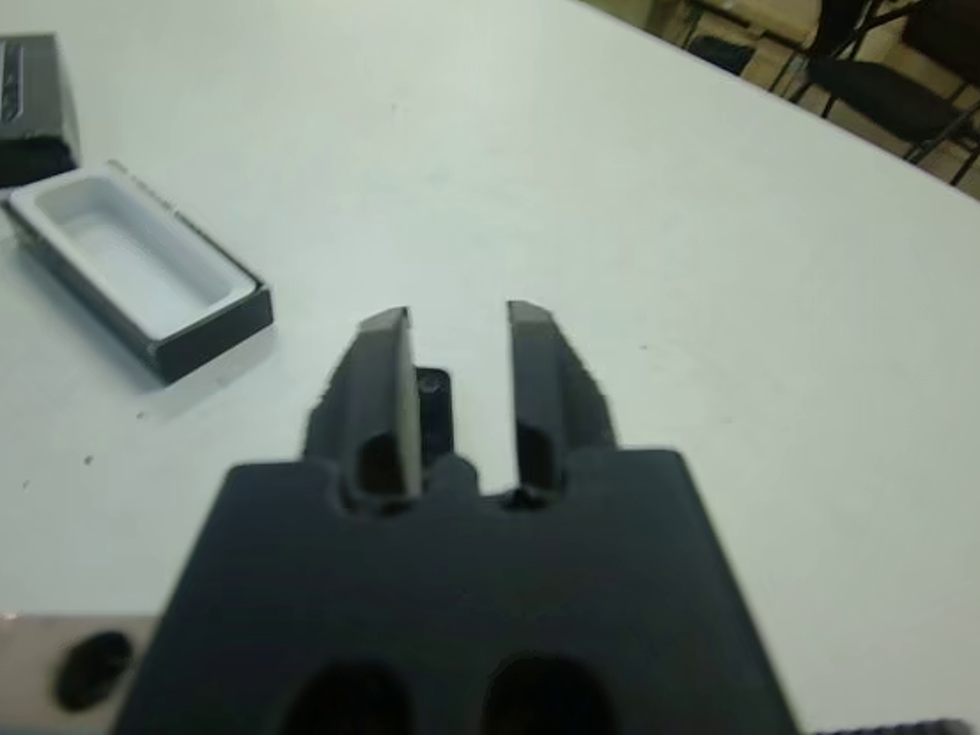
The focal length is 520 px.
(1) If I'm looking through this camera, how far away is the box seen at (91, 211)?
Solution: The distance from the camera to the box seen at (91, 211) is 23.2 cm.
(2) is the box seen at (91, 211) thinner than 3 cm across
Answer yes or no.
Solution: no
